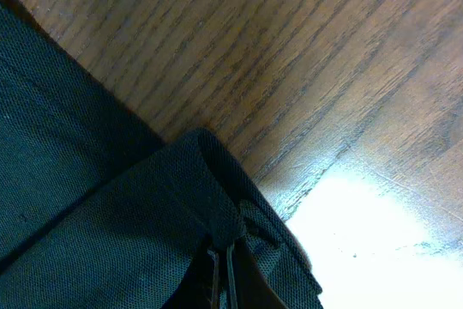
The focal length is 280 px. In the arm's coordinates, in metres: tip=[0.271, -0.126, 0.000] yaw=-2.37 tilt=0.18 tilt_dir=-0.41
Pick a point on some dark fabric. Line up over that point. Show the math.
Dark fabric: pixel (89, 206)
Going straight down, the gripper lands at: (223, 234)
Gap right in the picture ≈ -0.052 m
Gap up in the picture ≈ 0.010 m
Picture right, in the arm's axes = (cos(yaw), sin(yaw)) = (cos(-2.37), sin(-2.37)) = (-0.717, -0.697)
Picture up, in the arm's axes = (-sin(yaw), cos(yaw)) = (0.697, -0.717)
Move = gap right · picture right + gap up · picture up = -0.052 · (-0.717, -0.697) + 0.010 · (0.697, -0.717) = (0.044, 0.029) m
New position = tip + move = (0.271, -0.126) + (0.044, 0.029) = (0.315, -0.097) m
Length of the move = √(0.044² + 0.029²) = 0.053 m
Lined up before the move (within 0.02 m)? 0.053 ≥ 0.02, so no
